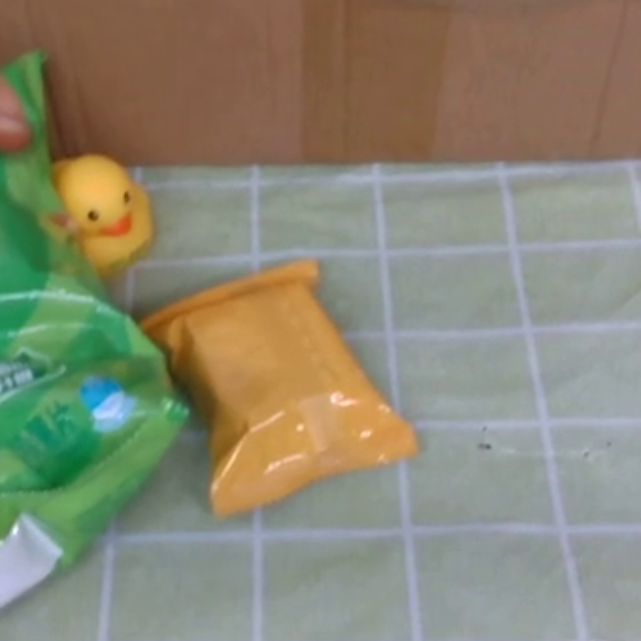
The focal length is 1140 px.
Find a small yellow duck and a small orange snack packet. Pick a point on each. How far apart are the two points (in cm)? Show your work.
Small yellow duck: at (108, 208), depth ≈ 41.0 cm
Small orange snack packet: at (279, 389), depth ≈ 36.8 cm
Offset in the image plane ≈ 8.9 cm
Depth offset = 41.0 − 36.8 = 4.2 cm
Straight-line distance = √(offset in the image plane² + depth offset²) = √(8.9² + 4.2²) = 9.8 cm
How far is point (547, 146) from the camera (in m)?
0.444
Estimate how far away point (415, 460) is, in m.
0.380
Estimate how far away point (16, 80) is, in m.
0.400
